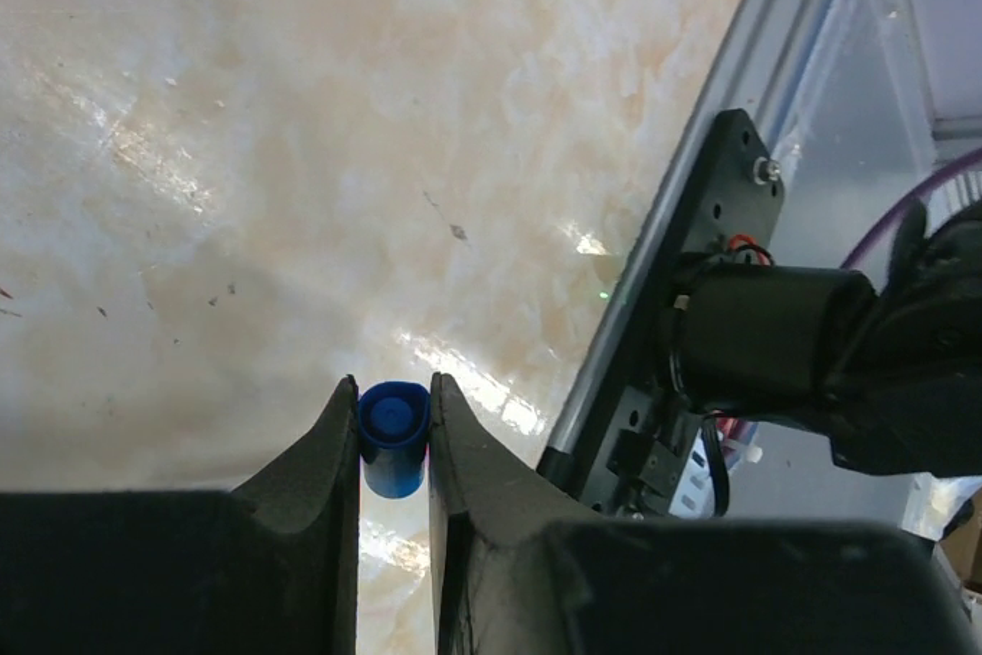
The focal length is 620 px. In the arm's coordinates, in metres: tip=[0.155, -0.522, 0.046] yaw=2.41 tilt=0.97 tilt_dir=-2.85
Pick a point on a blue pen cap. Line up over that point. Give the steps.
Blue pen cap: at (392, 406)
Spot straight below the gripper: (335, 371)
Offset right in the picture: about -0.015 m, after correcting for the viewing angle (in raw pixels, the point is right of the landing spot)
Offset up in the picture: about 0.002 m
Picture right, in the arm's axes = (cos(yaw), sin(yaw)) = (cos(2.41), sin(2.41)) = (-0.744, 0.668)
Picture up, in the arm's axes = (-sin(yaw), cos(yaw)) = (-0.668, -0.744)
Move = offset right * picture right + offset up * picture up = -0.015 * (-0.744, 0.668) + 0.002 * (-0.668, -0.744) = (0.010, -0.012) m
Target = tip + move = (0.155, -0.522) + (0.010, -0.012) = (0.165, -0.534) m
Length of the move = sqrt(0.010^2 + (-0.012)^2) = 0.016 m
Lined up before moving (within 0.02 m)? 0.016 < 0.02, so yes
